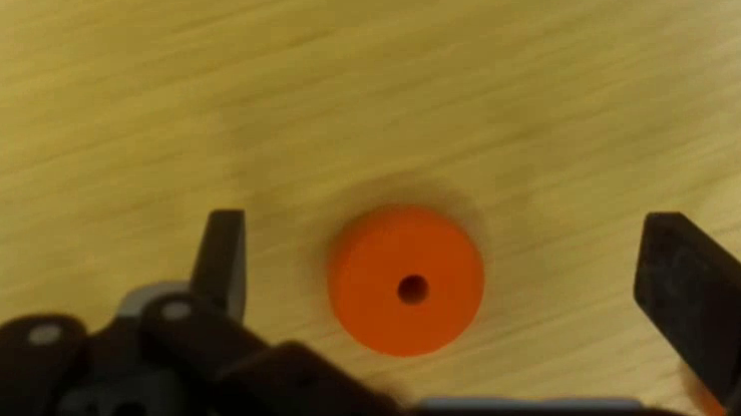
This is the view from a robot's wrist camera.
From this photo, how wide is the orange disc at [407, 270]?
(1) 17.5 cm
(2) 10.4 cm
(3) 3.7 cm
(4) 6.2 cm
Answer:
(3) 3.7 cm
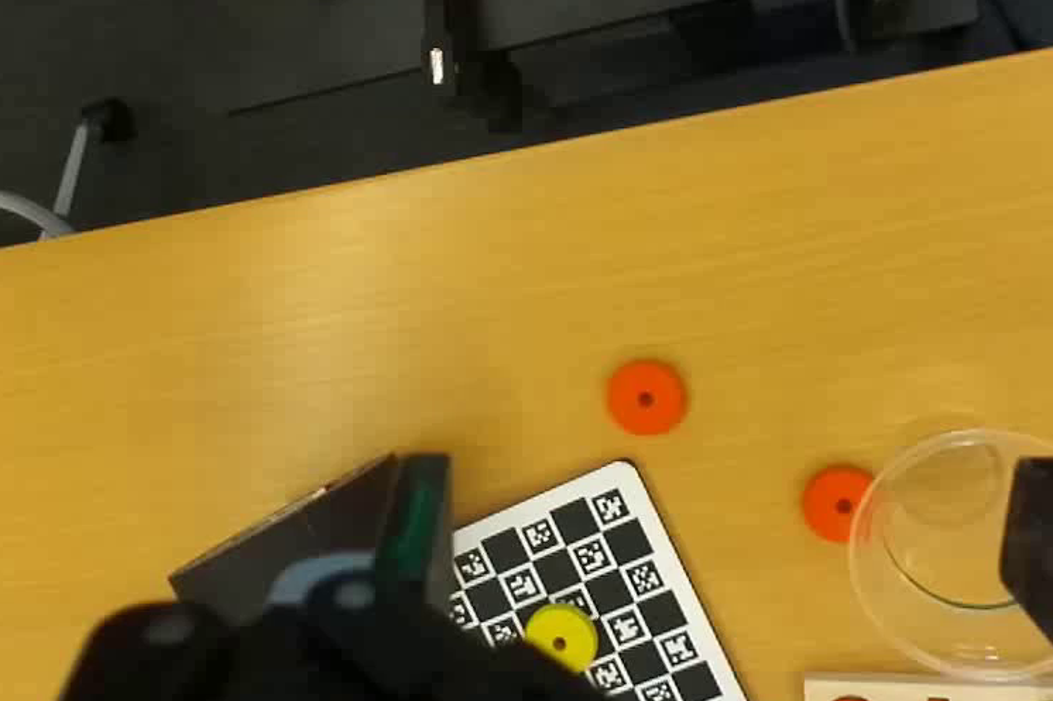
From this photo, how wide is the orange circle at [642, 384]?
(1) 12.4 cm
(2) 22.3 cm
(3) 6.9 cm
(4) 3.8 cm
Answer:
(4) 3.8 cm
